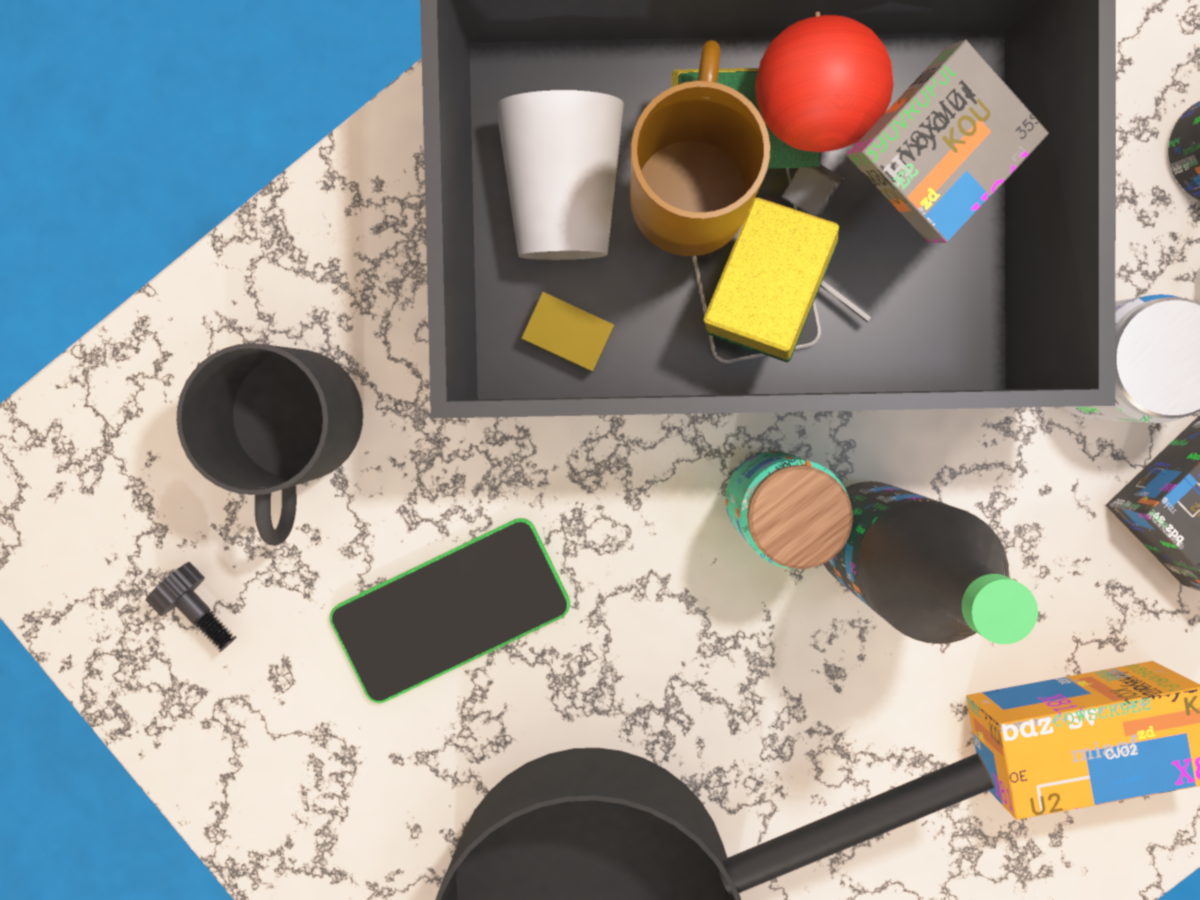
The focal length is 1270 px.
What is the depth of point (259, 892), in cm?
89.6
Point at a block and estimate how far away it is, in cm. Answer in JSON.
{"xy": [568, 331], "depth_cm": 84.8}
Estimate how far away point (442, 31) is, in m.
0.720
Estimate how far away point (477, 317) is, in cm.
87.2
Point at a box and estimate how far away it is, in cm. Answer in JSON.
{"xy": [1089, 738], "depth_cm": 80.7}
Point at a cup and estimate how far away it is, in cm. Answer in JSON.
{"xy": [561, 170], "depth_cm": 79.1}
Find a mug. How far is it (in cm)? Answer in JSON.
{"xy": [697, 163], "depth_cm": 77.9}
